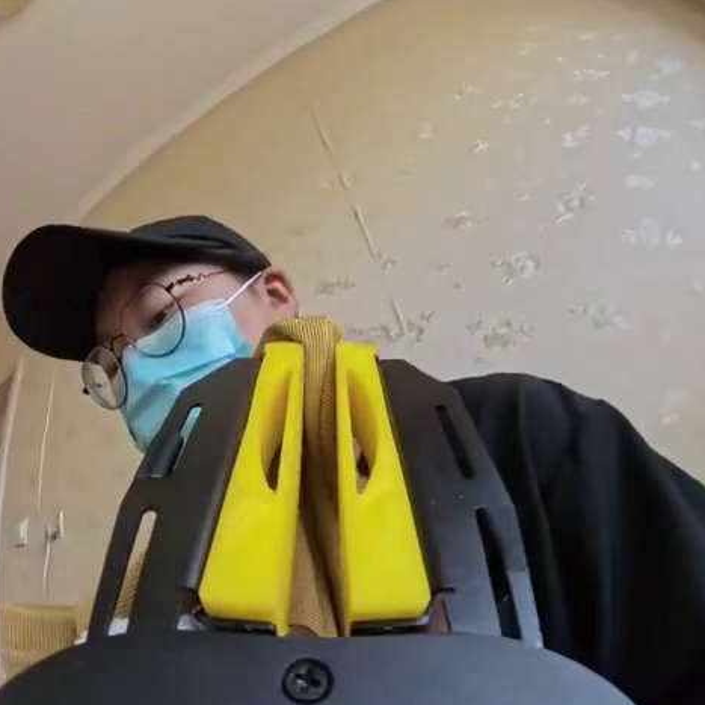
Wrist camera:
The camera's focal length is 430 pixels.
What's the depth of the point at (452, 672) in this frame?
Around 49 mm
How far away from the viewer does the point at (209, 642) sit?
Around 50 mm
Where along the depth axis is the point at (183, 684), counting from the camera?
Around 45 mm
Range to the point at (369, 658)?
Around 50 mm
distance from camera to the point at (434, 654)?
Around 51 mm
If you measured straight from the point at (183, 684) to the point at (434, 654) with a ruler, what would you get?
Around 35 mm
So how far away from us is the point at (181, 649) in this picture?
Around 49 mm
